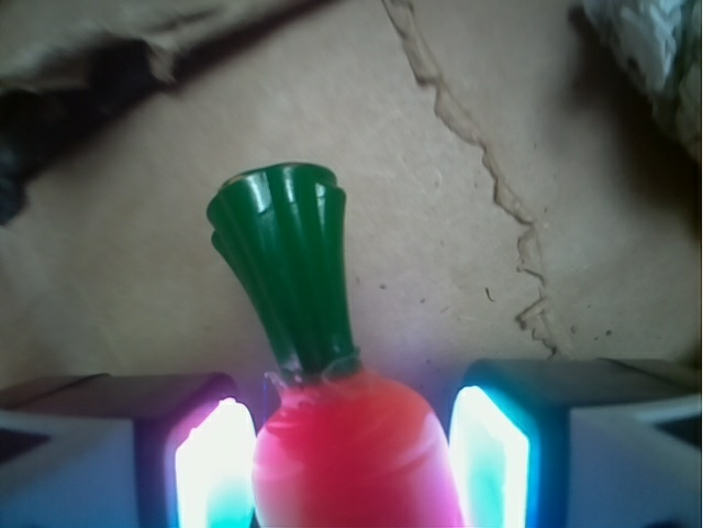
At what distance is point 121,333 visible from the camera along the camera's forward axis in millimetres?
77

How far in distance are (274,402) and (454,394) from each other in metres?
0.036

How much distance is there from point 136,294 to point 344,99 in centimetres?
5.9

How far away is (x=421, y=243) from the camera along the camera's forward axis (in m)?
0.071

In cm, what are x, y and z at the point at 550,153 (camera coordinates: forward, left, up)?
(6.8, -4.2, 2.3)

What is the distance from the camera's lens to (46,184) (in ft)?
0.251

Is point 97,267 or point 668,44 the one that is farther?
point 97,267

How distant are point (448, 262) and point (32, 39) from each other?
0.329 feet

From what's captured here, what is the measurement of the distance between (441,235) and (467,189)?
10 mm

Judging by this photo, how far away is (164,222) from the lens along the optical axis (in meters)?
0.075

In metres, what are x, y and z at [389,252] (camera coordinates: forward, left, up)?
(0.072, -0.011, 0.003)

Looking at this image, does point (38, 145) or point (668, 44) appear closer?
point (668, 44)

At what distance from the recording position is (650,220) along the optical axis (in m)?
0.067

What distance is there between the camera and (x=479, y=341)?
71mm

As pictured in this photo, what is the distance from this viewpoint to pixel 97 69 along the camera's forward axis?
0.067 metres

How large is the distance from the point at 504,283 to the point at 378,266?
0.025 m

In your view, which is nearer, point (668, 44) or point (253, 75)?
point (668, 44)

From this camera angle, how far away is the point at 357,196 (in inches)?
2.83

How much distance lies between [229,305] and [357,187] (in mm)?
35

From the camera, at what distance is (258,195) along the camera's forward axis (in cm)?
6.2

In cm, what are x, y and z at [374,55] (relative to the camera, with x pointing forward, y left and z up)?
(7.0, -0.8, 4.2)
